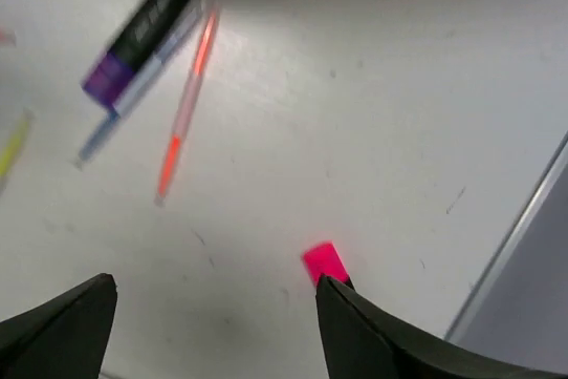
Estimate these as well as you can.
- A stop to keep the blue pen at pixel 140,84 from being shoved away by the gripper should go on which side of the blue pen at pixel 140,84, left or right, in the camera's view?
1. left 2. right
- 1
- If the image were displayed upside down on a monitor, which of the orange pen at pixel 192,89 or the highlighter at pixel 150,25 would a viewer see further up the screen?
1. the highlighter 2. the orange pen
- 2
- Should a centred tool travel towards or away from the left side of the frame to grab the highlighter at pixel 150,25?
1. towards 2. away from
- 1
